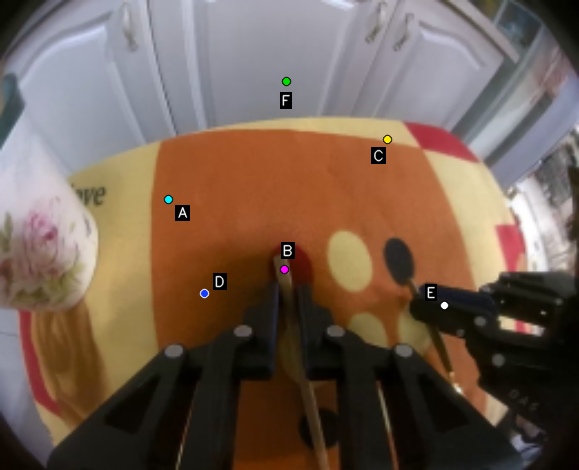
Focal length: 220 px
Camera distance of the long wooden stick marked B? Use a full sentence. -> The depth at the long wooden stick marked B is 5.1 in.
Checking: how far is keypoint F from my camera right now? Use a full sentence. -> From the look of it, keypoint F is 15.4 in from the camera.
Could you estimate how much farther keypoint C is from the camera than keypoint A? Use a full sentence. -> Along the optical axis, keypoint C is offset behind keypoint A by 2.1 in.
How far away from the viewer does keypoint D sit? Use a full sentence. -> The camera sees keypoint D at a depth of 4.8 in.
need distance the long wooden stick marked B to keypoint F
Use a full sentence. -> The estimated distance from keypoint F to the long wooden stick marked B is 17.2 in.
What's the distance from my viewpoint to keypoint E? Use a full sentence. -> Keypoint E appears at a camera distance of 3.9 in.
